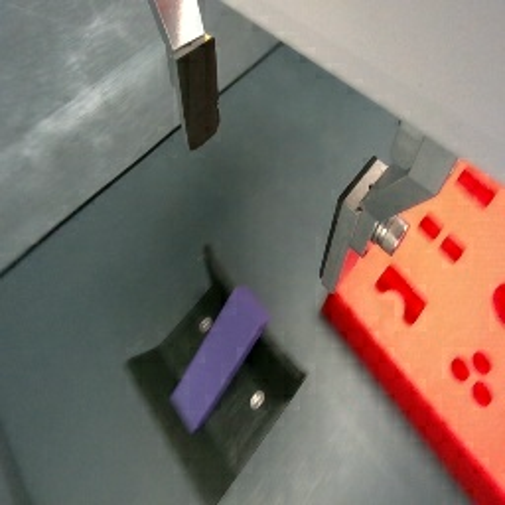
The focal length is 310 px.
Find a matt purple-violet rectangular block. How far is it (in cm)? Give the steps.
Location: (243, 320)
Opposite edges: (200, 348), (235, 370)
Size in the image = sqrt((235 - 200)**2 + (370 - 348)**2) = 41 px
True size ~ 3.5 cm
Depth = focal length * true size / size in the image = 310 * 3.5 / 41 = 26.5 cm
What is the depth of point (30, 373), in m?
0.31
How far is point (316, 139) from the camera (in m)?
0.41
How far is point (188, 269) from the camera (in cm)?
34.9
